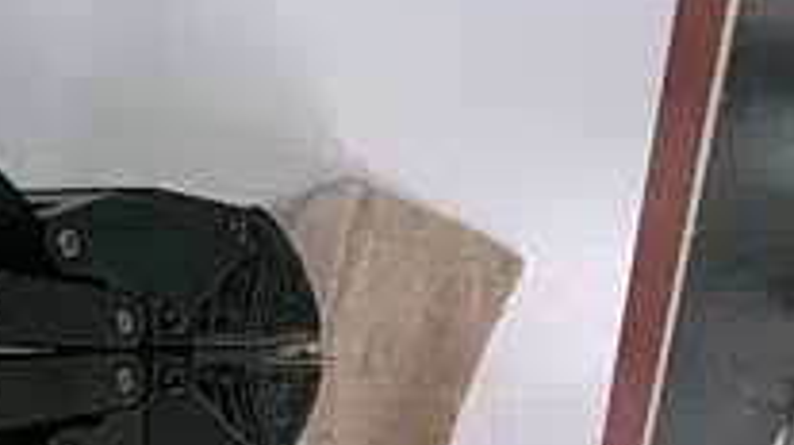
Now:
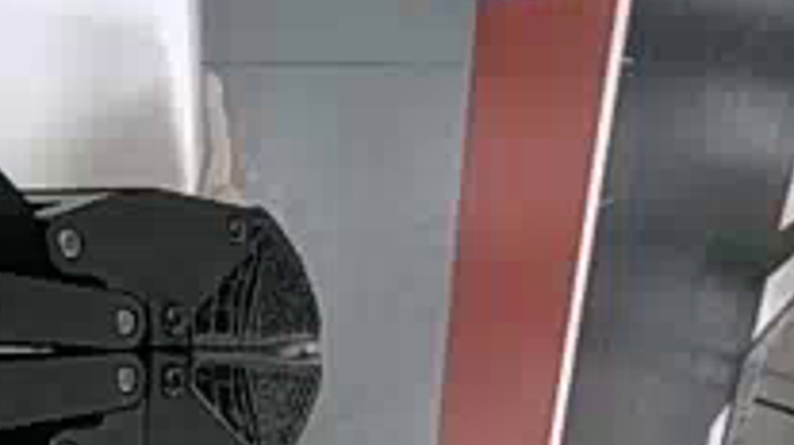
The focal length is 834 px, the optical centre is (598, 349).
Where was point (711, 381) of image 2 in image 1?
[771, 402]
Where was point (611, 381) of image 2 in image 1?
[691, 402]
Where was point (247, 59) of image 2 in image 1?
hidden
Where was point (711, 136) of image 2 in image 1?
[787, 165]
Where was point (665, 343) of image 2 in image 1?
[737, 365]
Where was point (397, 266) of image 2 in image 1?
hidden
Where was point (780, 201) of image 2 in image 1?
out of view
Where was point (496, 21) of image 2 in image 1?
hidden
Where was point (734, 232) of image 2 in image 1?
out of view
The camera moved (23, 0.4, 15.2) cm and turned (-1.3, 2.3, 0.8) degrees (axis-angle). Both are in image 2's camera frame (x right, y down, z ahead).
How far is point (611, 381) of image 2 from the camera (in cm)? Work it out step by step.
In image 1: (691, 402)
Lens distortion: small
Corrected for the turn = (691, 402) rotated by (1.3, -2.3, -0.8) degrees = (658, 382)
Parallax in x = 658 − 611 = 47 px
Pixels from centre = 658 − 598 = 60 px
Depth = (focal length × move right − pixels from centre × move ahead) / parallax = (834 × 23 − 60 × 15.2) / 47 = (19182 − 912) / 47 = 18270 / 47 = 388.7 cm
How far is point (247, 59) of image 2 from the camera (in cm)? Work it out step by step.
In image 1: hidden, so can't triangulate
Depth ≈ 147.2 cm
